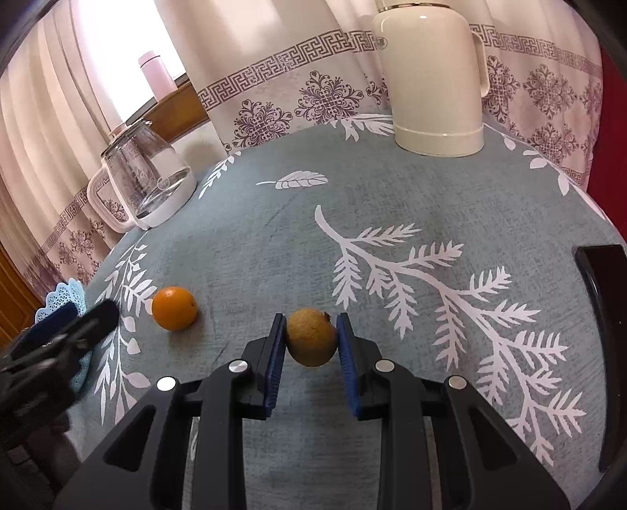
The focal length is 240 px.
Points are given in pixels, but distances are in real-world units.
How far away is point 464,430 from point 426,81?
0.276m

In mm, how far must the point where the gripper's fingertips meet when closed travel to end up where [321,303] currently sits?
27

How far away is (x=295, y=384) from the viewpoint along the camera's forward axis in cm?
12.2

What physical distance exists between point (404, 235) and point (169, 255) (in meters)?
0.270

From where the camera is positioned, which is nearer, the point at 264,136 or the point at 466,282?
the point at 466,282

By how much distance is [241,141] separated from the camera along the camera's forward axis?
1.493ft

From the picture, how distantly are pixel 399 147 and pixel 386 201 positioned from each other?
0.126 m

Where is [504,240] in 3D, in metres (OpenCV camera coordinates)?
(0.140, -0.013, 0.133)

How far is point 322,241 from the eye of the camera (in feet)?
0.626

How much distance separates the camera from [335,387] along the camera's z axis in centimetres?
11.4

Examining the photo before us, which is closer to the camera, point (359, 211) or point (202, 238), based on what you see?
point (359, 211)

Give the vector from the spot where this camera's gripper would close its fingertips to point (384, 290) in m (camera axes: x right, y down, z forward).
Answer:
(0.044, -0.017, 0.014)

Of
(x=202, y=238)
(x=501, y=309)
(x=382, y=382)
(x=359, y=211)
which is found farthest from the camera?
(x=202, y=238)

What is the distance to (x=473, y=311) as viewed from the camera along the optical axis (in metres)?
0.113

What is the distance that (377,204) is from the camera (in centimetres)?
19.9

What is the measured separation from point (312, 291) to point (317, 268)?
19 mm

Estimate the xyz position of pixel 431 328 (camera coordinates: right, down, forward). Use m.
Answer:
(0.066, 0.038, 0.117)

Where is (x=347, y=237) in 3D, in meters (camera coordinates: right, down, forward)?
(0.028, -0.016, 0.184)

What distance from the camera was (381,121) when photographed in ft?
1.091

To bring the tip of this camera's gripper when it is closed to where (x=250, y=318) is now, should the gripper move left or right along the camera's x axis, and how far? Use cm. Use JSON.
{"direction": "left", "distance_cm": 4.5}

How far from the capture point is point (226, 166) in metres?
0.417

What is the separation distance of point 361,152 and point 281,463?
0.319 metres

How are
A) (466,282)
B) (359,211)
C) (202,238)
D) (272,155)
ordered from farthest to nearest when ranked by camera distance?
(272,155), (202,238), (359,211), (466,282)

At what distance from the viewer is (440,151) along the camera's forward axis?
22.5 centimetres

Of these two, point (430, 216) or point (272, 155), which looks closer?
point (430, 216)

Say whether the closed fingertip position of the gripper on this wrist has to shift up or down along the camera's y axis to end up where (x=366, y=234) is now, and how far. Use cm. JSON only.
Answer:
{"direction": "up", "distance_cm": 5.5}
